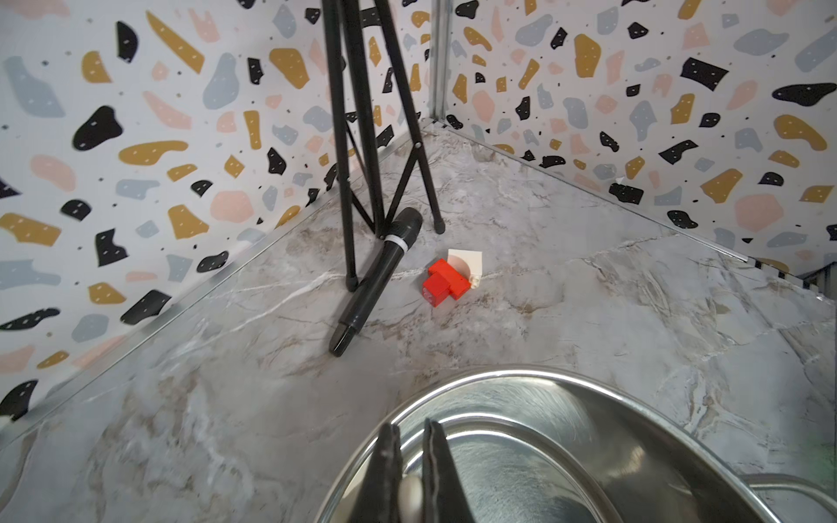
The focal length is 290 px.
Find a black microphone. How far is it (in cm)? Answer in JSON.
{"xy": [405, 227], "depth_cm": 43.3}
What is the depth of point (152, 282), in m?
0.403
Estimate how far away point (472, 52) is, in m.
0.579
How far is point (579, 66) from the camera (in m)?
0.490
